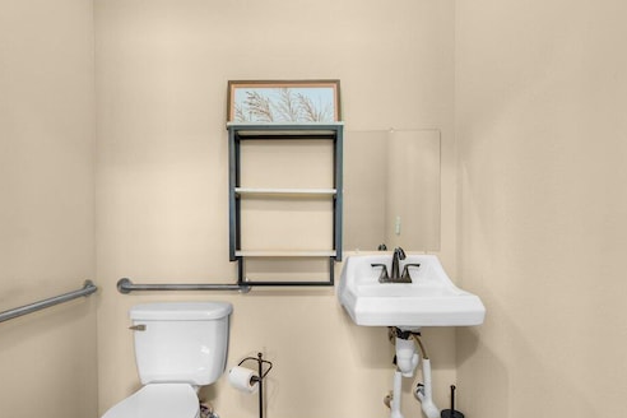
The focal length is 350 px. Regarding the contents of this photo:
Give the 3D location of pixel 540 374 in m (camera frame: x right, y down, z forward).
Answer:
(0.73, 0.54, 1.17)

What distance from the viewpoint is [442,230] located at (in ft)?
5.83

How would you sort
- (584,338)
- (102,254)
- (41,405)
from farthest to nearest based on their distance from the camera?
(102,254) > (41,405) > (584,338)

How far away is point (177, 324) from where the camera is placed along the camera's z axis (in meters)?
1.49

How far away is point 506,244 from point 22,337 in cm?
183

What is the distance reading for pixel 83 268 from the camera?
1559mm

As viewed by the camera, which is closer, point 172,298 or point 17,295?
point 17,295

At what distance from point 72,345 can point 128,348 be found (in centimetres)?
26

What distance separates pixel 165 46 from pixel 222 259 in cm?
108

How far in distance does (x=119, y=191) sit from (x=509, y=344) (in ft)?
5.99

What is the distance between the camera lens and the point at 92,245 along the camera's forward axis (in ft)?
5.37

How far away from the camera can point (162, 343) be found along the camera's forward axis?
1477 mm

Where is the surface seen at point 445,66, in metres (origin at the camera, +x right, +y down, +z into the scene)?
(0.63, -0.68, 1.81)

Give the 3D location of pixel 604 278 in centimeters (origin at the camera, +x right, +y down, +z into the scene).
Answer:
(75, 18, 95)

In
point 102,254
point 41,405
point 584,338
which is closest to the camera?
point 584,338

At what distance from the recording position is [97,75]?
1.71 metres

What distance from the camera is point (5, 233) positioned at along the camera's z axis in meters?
1.14

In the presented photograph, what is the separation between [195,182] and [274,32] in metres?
0.83

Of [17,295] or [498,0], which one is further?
[498,0]

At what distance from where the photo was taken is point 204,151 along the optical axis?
172 cm

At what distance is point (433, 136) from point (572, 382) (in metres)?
1.15

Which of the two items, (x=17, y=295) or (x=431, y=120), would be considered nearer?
(x=17, y=295)

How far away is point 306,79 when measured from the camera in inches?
69.5
